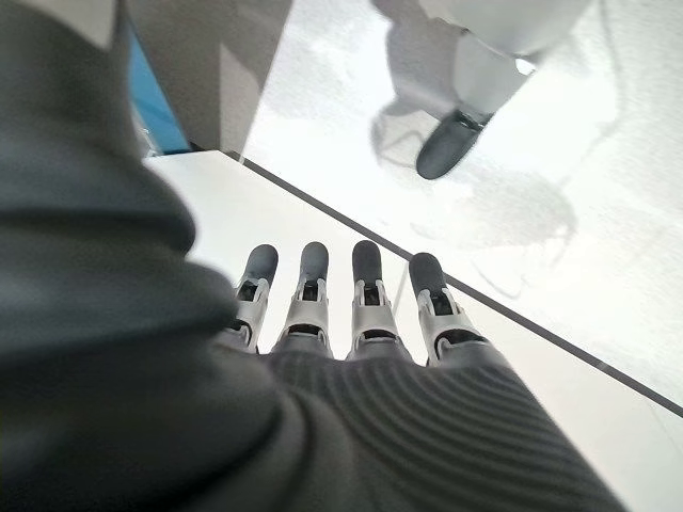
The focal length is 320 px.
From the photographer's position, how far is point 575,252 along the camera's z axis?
485mm

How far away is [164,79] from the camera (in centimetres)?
64.5

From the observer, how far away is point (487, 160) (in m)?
0.489

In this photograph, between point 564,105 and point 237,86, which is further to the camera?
point 237,86

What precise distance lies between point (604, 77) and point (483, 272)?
0.308m

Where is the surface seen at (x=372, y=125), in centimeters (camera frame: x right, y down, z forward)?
(9.8, -22.3, 53.3)

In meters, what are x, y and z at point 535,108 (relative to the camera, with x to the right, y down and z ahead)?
(0.309, -0.210, 0.444)

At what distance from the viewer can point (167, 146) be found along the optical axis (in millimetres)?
465

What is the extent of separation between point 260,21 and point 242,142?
0.201 metres

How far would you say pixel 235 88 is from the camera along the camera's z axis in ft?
1.954

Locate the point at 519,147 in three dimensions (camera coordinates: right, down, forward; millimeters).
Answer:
(301, -163, 468)

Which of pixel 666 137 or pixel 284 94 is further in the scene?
pixel 284 94

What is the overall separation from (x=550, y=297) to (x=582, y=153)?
0.225 metres

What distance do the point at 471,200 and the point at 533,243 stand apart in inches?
4.62

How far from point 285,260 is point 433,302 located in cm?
28.8

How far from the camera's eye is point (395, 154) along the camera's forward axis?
1.760ft

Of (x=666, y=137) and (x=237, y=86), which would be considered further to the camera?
(x=237, y=86)

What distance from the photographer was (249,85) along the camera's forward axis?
58.4cm

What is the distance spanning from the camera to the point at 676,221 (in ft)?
1.389

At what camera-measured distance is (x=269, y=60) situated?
55.6cm

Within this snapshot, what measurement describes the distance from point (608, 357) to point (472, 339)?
62.9 centimetres
